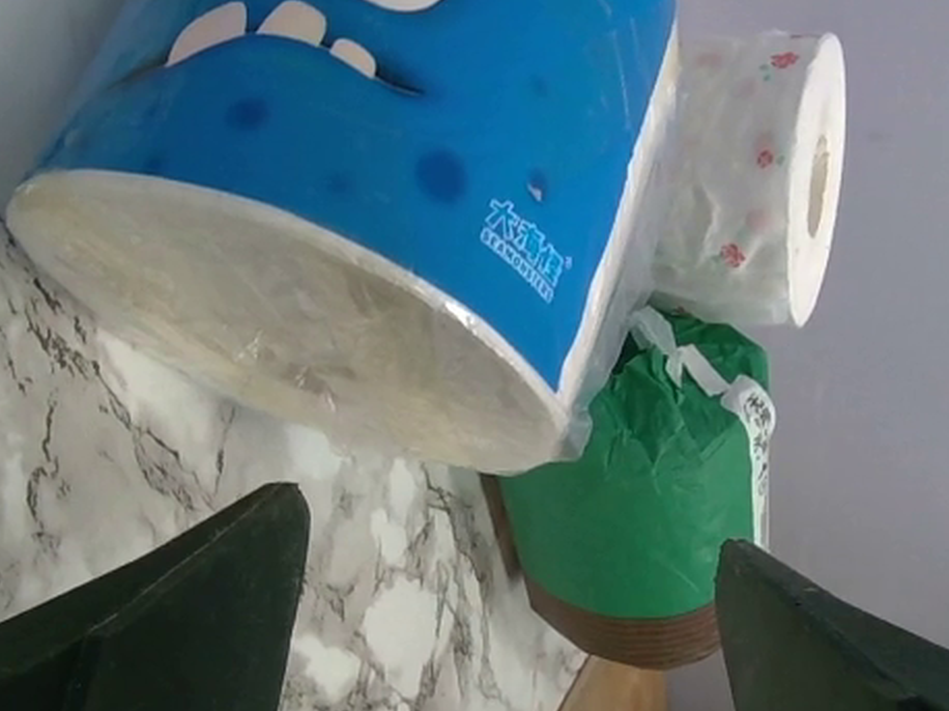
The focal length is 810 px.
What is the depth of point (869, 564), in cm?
52.7
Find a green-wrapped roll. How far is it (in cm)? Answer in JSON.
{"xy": [620, 529], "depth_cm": 29.8}
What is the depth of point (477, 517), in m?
0.352
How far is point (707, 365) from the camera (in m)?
0.308
